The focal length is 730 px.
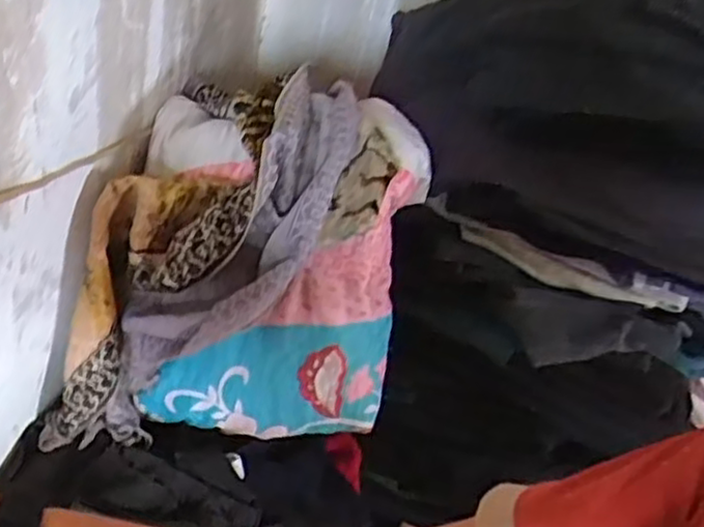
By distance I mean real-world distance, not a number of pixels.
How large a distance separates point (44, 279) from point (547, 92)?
1.885 feet

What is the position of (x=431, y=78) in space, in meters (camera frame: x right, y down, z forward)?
(0.093, -0.227, 0.912)

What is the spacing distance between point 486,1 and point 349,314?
0.38 meters

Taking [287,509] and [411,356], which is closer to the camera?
[287,509]

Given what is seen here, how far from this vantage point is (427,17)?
90.8 centimetres

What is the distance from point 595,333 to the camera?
917mm

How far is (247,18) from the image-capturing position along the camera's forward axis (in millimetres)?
1194

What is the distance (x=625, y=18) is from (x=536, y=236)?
25.5 centimetres

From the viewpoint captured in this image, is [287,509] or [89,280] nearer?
[89,280]

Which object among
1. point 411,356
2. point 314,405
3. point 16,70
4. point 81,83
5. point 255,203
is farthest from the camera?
point 411,356

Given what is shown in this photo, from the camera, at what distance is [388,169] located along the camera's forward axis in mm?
798

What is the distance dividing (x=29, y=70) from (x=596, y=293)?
693 millimetres

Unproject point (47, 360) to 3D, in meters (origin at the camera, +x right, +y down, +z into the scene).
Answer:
(-0.354, 0.115, 0.814)

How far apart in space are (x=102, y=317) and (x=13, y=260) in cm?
15.0

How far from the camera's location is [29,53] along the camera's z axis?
573 millimetres

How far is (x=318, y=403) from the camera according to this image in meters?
0.87

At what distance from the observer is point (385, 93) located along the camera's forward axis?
3.149 ft

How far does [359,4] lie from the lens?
1266mm

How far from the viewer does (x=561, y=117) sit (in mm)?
841

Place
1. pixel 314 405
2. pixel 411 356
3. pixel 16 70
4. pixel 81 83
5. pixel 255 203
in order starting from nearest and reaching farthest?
pixel 16 70, pixel 81 83, pixel 255 203, pixel 314 405, pixel 411 356

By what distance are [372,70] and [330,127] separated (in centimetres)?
59.4

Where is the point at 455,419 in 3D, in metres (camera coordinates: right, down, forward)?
(0.127, 0.201, 1.012)

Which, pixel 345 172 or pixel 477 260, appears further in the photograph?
pixel 477 260
